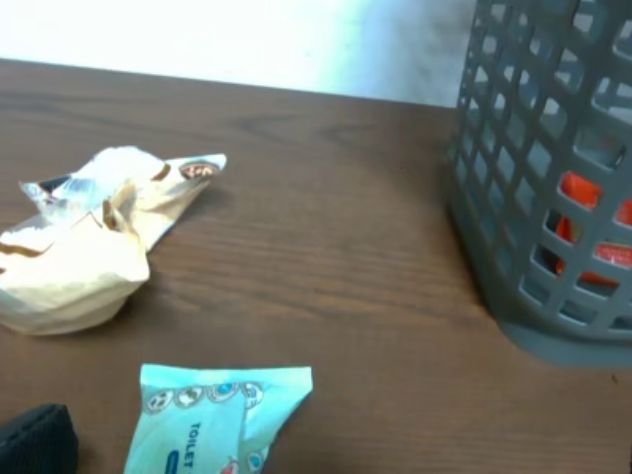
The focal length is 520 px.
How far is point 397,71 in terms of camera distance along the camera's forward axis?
1.923 feet

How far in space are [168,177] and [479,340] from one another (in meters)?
0.225

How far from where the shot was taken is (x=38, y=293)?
24.6 centimetres

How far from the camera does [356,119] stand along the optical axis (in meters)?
0.555

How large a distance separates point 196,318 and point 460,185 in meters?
0.217

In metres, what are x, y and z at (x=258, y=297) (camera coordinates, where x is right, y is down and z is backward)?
(-0.037, 0.039, -0.325)

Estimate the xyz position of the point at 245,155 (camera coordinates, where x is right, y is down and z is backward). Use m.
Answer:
(-0.063, -0.073, -0.463)

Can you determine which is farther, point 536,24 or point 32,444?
point 536,24

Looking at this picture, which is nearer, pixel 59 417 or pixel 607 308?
pixel 59 417

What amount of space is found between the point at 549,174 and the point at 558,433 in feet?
0.459

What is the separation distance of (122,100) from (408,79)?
1.024 feet

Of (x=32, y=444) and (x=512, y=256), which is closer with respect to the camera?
(x=32, y=444)

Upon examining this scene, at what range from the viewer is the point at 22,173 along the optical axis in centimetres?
40.0

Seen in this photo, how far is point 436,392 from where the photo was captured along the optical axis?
0.285 metres

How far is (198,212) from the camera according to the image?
0.388 m

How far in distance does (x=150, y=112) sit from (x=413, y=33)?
0.289 metres

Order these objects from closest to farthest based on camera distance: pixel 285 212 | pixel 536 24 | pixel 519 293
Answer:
pixel 536 24 → pixel 519 293 → pixel 285 212

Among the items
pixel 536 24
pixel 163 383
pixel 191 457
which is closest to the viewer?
pixel 191 457

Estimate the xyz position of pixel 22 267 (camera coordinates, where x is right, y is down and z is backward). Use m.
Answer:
(-0.143, 0.015, -0.249)

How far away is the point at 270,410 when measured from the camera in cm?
21.9

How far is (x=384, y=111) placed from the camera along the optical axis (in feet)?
1.900

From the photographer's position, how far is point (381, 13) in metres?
0.547

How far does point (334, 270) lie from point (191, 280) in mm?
96
